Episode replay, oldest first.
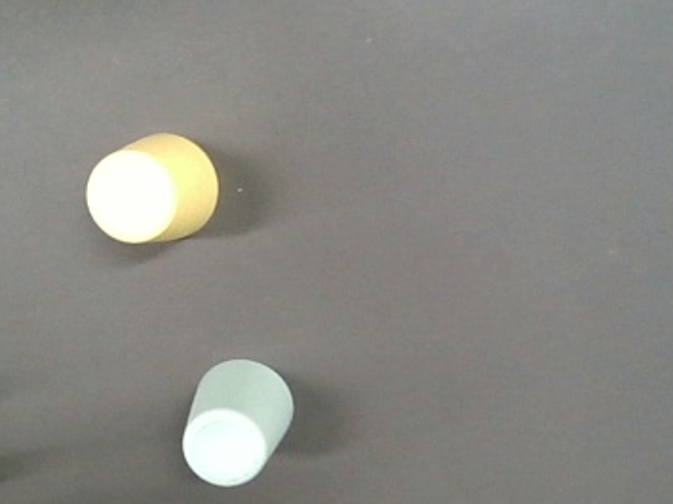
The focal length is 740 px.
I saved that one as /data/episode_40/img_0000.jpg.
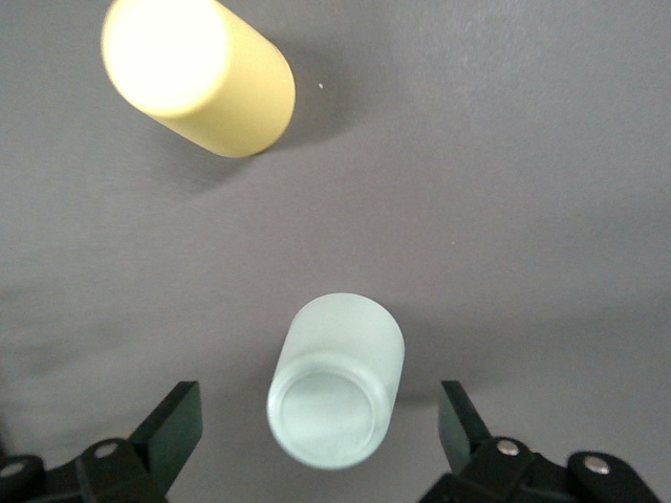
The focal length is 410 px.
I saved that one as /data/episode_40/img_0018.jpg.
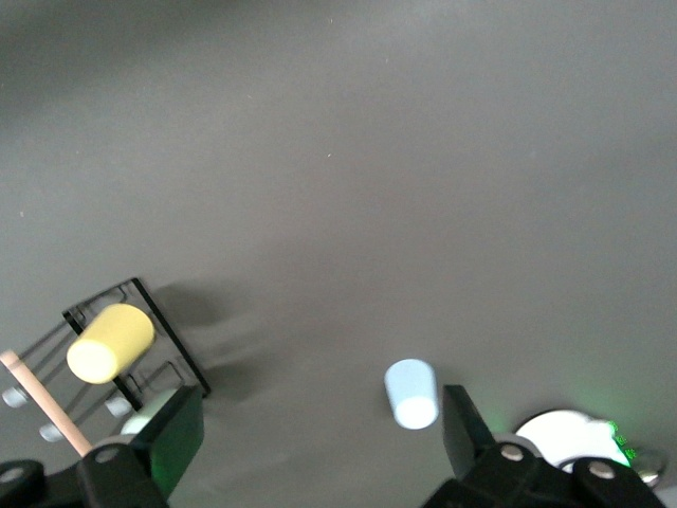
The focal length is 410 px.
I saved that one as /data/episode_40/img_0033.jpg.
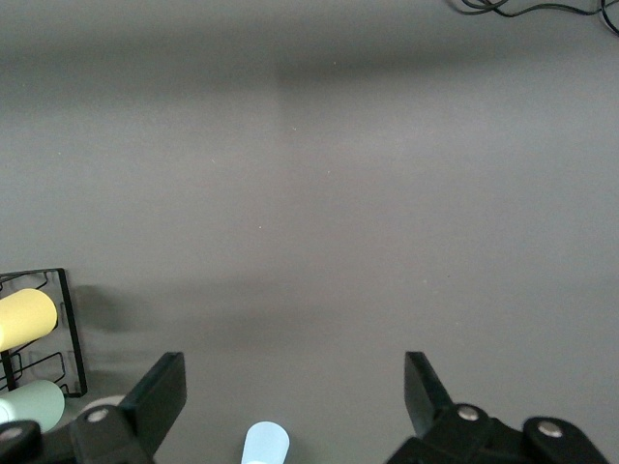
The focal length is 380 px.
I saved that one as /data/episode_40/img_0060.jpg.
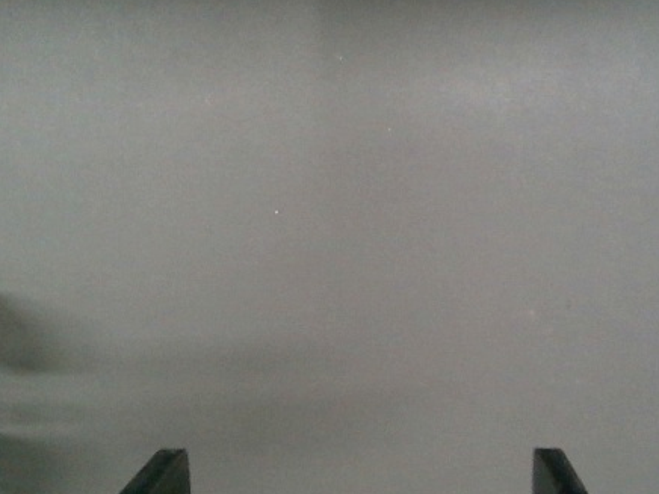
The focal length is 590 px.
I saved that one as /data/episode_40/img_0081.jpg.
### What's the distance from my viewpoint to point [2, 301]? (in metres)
0.628

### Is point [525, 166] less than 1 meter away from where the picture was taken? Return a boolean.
true

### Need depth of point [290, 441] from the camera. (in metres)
0.612

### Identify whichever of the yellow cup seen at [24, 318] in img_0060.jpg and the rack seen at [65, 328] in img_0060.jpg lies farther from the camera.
rack

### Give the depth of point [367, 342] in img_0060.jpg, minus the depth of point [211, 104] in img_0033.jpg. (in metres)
0.087

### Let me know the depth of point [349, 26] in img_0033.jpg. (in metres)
0.490

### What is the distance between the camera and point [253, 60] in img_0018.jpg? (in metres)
0.188

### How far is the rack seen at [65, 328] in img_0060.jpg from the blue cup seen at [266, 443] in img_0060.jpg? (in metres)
0.391

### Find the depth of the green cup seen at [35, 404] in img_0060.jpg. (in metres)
0.519

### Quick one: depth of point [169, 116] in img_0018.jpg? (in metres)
0.179

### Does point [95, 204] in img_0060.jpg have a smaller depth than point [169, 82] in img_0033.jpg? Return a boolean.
false

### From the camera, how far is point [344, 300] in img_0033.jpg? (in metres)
0.617

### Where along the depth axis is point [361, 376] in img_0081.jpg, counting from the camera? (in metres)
0.594

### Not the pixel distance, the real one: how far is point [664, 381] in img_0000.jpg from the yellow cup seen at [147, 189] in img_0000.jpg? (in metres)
0.399

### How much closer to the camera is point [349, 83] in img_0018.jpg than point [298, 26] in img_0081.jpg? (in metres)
0.313

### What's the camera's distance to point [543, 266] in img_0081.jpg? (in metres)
0.558

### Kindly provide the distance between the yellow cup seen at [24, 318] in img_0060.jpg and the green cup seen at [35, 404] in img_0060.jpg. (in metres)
0.123

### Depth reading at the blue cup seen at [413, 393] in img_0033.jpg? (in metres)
0.584

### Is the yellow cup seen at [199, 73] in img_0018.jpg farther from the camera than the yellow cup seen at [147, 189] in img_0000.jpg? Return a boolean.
false

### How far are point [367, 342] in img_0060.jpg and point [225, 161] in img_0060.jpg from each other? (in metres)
0.365

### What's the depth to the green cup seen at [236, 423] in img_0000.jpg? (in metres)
0.473

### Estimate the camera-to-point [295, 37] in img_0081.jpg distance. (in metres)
0.559

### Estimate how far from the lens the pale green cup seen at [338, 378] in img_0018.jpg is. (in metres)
0.175

